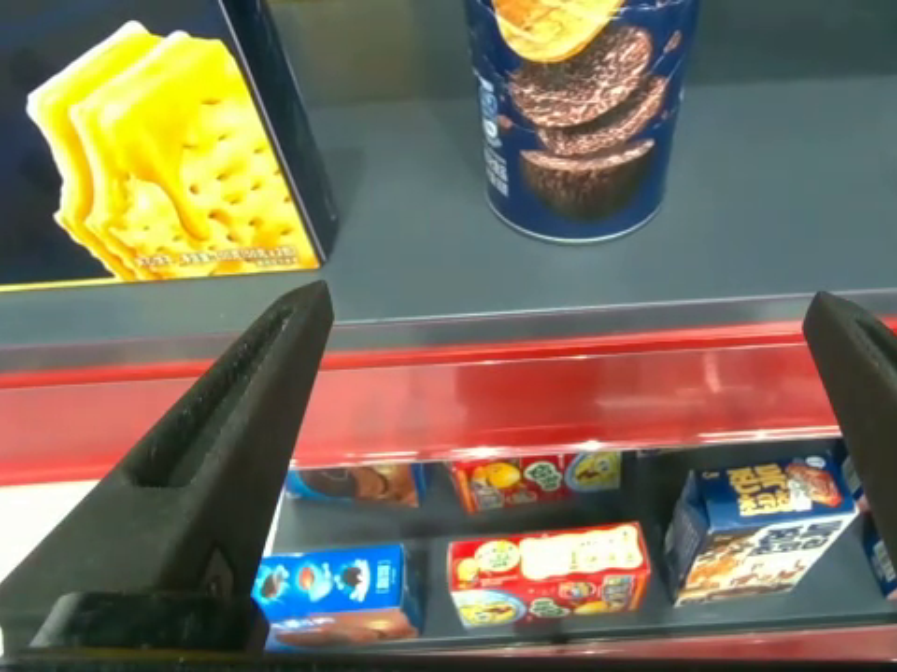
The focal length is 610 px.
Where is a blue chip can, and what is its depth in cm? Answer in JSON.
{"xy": [576, 112], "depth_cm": 17.0}
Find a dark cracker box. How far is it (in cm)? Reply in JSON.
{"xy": [109, 140], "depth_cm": 16.7}
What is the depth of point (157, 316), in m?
0.200
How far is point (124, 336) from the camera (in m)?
0.194
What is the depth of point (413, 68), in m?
0.279
